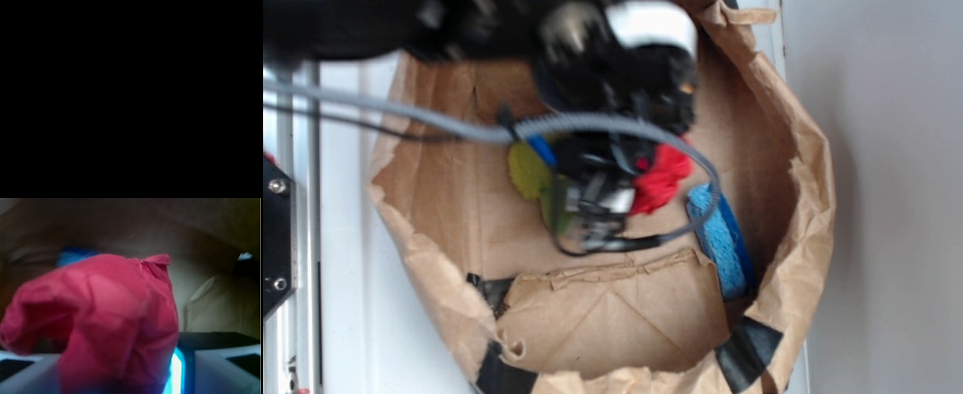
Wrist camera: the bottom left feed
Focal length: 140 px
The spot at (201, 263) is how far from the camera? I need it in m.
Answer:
That's 0.127 m.
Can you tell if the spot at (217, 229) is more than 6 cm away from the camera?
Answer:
yes
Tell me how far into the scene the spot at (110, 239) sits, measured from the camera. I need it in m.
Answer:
Roughly 0.129 m.
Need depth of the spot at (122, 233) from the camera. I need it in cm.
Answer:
12.4 cm from the camera.
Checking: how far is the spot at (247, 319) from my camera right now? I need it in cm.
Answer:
Depth: 11.0 cm.
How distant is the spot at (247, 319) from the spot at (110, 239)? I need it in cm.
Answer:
About 14.6 cm, straight-line.
